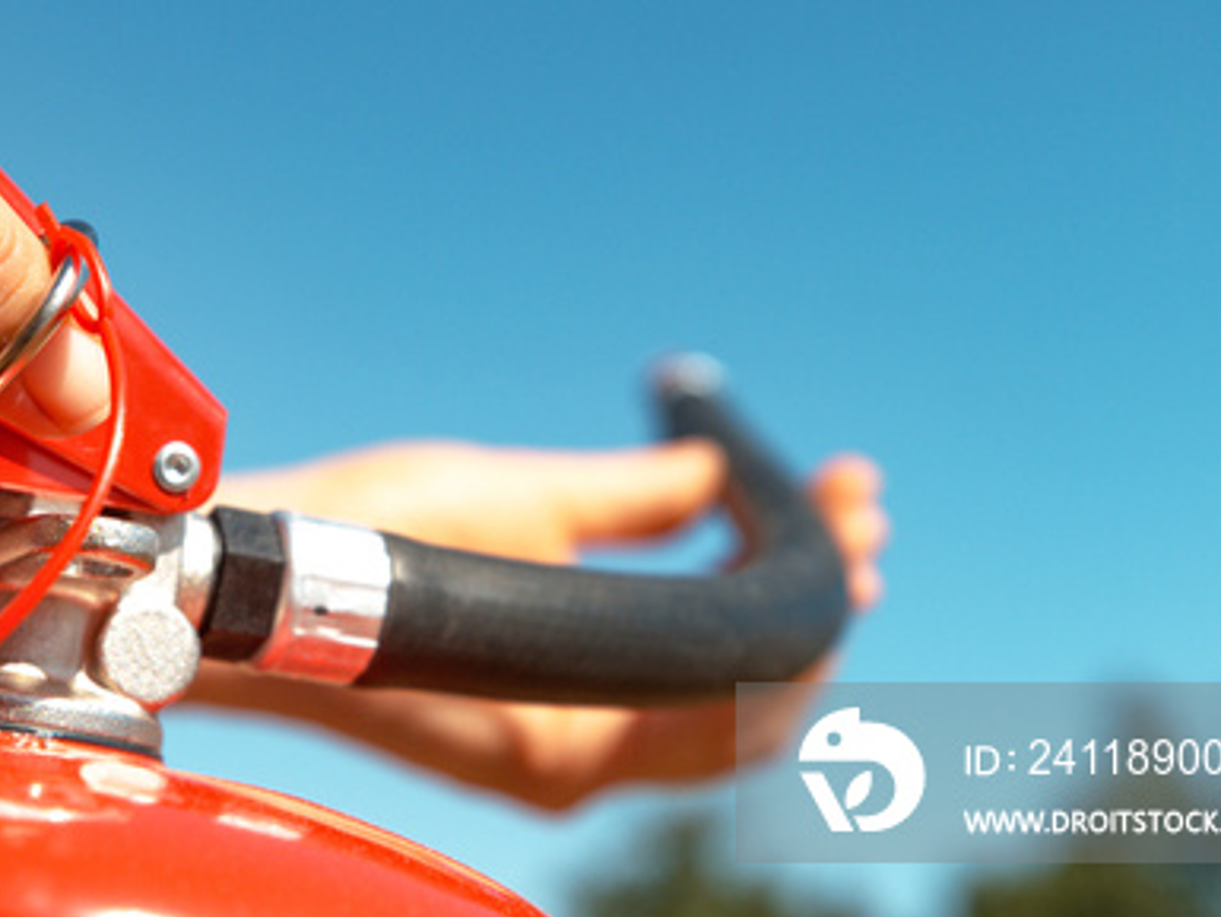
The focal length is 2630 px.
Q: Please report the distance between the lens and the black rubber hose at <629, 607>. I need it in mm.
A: 708 millimetres
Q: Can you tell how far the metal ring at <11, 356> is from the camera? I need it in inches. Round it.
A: 21 inches
